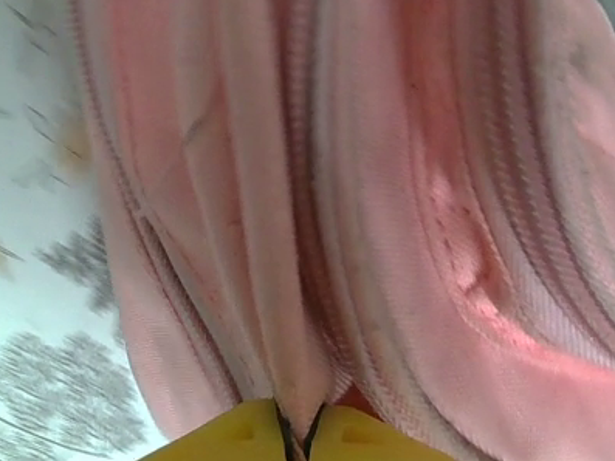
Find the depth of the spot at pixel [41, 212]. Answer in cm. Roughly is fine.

18 centimetres.

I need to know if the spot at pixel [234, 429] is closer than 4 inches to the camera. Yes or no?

Yes.

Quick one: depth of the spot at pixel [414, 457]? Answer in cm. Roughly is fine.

7 centimetres.

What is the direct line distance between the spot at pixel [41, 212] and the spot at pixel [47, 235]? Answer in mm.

7 millimetres.

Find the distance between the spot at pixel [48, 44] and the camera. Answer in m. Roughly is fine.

0.17 metres.

